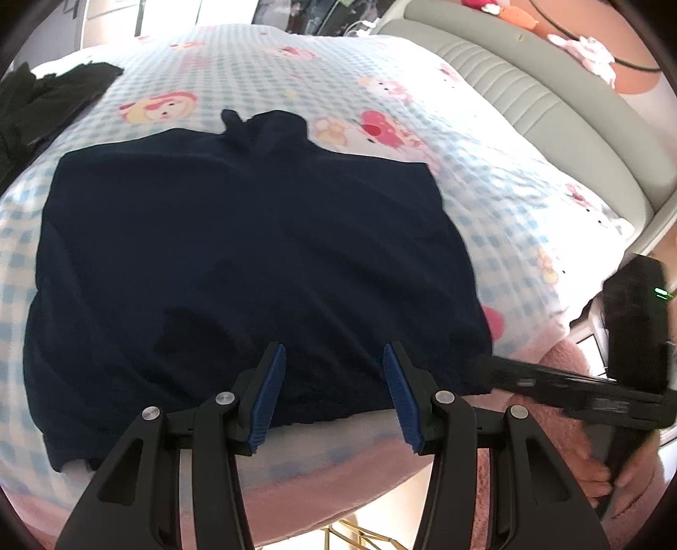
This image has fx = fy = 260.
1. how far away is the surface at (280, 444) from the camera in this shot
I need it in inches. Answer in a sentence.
The surface at (280, 444) has a depth from the camera of 4.3 in.
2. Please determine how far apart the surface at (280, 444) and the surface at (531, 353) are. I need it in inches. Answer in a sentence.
distance from the surface at (280, 444) to the surface at (531, 353) is roughly 9.5 in
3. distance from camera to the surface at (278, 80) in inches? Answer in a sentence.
The surface at (278, 80) has a depth from the camera of 14.2 in.
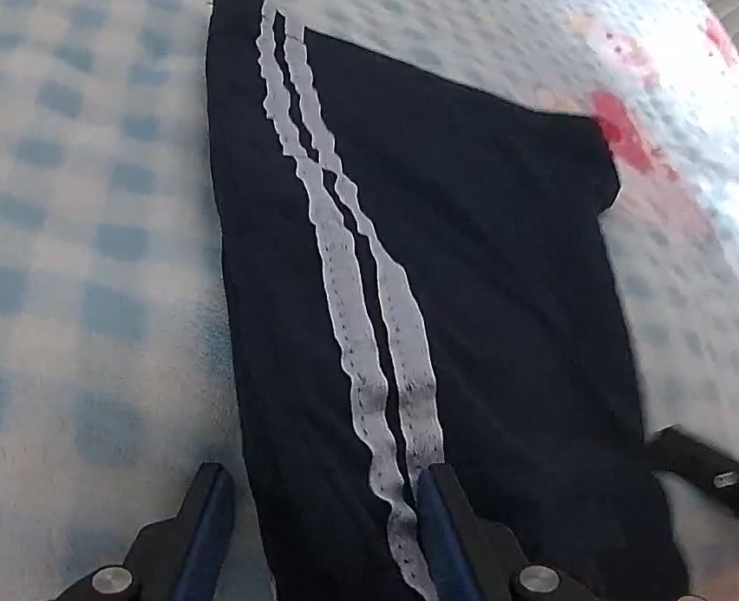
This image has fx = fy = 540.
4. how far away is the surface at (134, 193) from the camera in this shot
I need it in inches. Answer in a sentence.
The surface at (134, 193) has a depth from the camera of 5.6 in.
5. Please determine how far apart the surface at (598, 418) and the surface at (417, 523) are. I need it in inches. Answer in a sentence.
distance from the surface at (598, 418) to the surface at (417, 523) is roughly 3.7 in
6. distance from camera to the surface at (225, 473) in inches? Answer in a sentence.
The surface at (225, 473) has a depth from the camera of 4.1 in.
